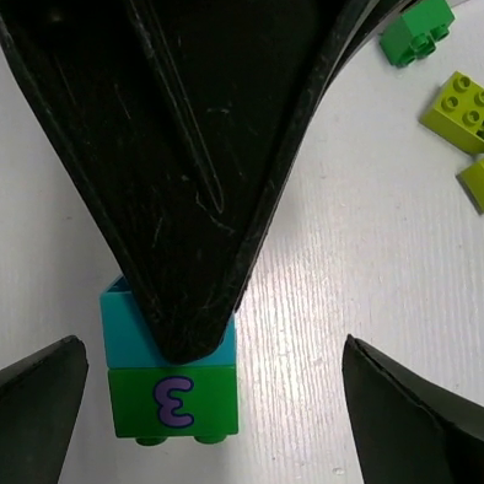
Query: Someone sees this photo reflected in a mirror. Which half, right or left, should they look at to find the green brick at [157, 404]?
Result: right
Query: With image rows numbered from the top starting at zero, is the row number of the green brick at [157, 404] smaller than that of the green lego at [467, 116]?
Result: no
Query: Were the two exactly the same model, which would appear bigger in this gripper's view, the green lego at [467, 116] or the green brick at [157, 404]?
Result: the green brick
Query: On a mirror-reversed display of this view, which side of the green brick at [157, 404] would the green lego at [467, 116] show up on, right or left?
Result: left
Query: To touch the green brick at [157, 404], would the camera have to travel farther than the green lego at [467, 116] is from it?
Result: no
